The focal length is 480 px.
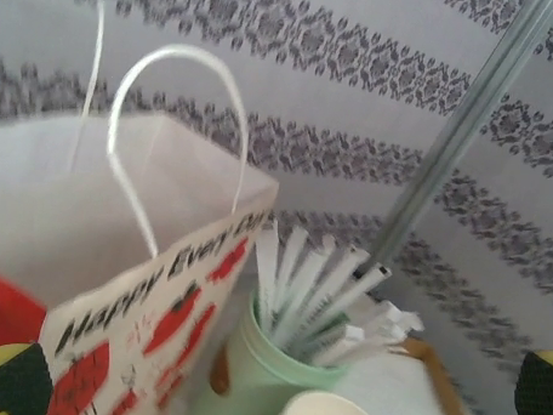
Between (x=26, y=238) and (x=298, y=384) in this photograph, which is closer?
(x=26, y=238)

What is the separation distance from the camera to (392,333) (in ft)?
1.17

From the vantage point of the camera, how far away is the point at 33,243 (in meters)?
0.32

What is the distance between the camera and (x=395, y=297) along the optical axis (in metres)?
0.85

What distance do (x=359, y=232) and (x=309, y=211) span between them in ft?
0.47

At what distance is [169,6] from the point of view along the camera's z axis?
1.390 ft

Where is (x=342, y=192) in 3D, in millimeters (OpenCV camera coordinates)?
(100, -23, 725)

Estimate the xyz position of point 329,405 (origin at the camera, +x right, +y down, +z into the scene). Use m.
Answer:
(0.039, 0.144, 0.349)

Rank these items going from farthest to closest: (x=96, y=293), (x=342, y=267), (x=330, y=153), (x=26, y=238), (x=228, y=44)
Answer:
(x=330, y=153)
(x=228, y=44)
(x=342, y=267)
(x=26, y=238)
(x=96, y=293)

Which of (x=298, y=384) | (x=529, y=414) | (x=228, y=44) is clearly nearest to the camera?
(x=529, y=414)

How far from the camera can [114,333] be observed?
22.6 cm

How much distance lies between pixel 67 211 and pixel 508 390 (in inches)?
25.99

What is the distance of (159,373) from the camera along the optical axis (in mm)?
334

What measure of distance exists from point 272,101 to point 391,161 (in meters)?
0.27

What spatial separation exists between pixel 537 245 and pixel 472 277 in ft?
0.37

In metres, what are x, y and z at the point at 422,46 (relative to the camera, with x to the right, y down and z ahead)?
(0.192, -0.211, 0.618)

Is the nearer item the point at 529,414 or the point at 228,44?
the point at 529,414

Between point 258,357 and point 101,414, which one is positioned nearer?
point 101,414

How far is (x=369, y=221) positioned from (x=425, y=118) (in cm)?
19.7

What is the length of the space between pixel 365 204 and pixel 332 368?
1.414ft

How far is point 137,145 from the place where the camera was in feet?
1.17

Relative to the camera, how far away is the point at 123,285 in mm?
203

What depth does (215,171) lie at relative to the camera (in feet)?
1.17
